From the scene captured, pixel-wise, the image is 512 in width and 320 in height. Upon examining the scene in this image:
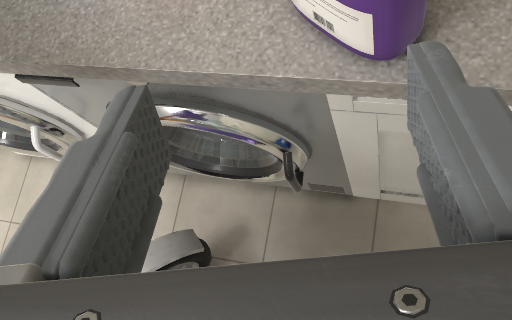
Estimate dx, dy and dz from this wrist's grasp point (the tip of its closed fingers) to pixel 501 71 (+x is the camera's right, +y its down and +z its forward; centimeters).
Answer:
(24.5, -7.4, 34.4)

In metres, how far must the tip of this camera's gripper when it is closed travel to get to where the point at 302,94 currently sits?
0.626

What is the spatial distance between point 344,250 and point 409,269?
4.431ft

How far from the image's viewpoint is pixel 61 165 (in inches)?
4.70

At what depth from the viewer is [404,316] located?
58mm

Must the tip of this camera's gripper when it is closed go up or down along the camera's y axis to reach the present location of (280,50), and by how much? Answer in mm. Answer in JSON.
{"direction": "up", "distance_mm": 111}

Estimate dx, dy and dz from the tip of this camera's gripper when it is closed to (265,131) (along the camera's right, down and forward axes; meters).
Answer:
(0.010, -0.035, 0.745)

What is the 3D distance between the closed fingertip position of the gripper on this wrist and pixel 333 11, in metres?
0.365

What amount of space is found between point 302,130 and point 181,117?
23.3 cm

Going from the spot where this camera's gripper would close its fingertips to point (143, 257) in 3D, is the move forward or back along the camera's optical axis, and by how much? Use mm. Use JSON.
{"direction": "back", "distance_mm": 28}

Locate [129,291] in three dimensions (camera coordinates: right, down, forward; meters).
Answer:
(-0.018, 0.019, 0.069)

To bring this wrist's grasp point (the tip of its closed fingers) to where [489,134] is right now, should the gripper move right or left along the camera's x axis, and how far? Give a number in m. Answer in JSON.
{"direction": "right", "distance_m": 0.040}

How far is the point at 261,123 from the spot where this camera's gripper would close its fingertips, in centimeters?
74.2

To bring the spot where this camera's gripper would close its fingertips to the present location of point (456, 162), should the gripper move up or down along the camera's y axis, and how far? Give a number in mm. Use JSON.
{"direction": "down", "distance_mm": 18}

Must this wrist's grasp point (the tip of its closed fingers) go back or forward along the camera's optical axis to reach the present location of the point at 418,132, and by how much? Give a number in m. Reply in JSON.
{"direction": "back", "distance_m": 0.018}

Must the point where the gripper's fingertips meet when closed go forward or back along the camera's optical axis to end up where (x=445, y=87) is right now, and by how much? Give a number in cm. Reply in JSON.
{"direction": "back", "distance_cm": 3.8}

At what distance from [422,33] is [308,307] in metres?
0.526

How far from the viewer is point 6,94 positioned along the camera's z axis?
3.478ft

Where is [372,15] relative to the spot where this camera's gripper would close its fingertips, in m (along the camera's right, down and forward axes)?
(0.101, -0.117, 0.297)

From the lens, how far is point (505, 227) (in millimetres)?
79
